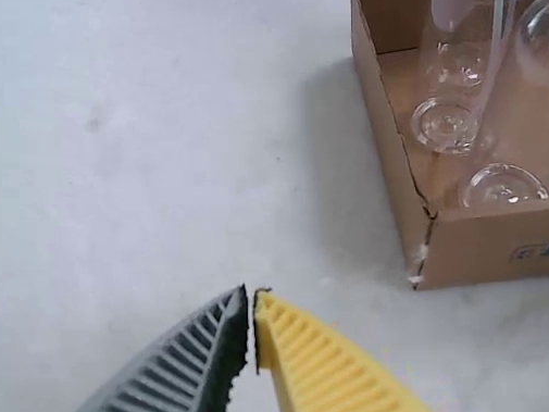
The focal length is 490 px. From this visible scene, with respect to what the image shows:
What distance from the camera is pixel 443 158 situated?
0.234m

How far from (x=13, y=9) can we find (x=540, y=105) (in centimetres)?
36.0

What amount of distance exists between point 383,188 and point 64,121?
0.184 meters

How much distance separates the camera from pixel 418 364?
18.1 centimetres

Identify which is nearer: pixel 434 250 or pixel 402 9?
pixel 434 250

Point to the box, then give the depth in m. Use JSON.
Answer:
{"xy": [453, 242], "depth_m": 0.167}

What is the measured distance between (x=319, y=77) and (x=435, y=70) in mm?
72

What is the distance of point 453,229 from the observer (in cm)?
16.1

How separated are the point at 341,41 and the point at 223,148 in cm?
10.5

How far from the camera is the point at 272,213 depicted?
22.9 centimetres

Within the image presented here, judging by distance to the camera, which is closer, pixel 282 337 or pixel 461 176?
pixel 282 337

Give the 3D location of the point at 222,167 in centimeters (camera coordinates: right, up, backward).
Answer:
(-2.7, 1.9, -24.9)

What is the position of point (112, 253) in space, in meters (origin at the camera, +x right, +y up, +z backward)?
(-0.074, -0.022, -0.226)

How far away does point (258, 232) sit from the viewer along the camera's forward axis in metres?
0.224

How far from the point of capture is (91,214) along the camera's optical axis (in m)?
0.241

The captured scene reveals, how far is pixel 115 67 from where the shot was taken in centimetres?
30.7

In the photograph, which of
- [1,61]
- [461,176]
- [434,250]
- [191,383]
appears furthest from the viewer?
[1,61]

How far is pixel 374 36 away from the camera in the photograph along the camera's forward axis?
0.271 m
